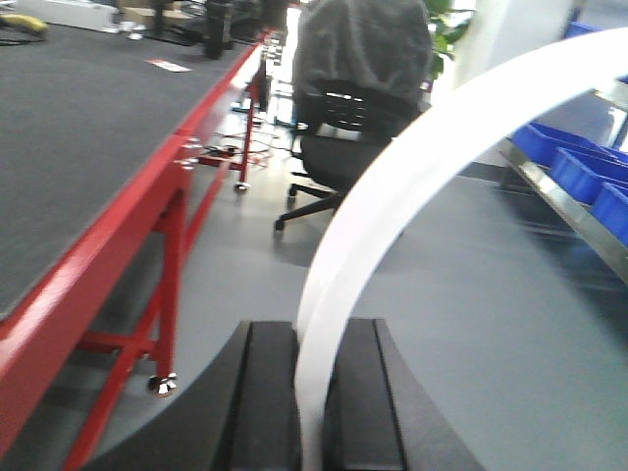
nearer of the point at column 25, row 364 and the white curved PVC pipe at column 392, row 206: white curved PVC pipe at column 392, row 206
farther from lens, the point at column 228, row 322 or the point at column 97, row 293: point at column 228, row 322
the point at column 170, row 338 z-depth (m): 1.29
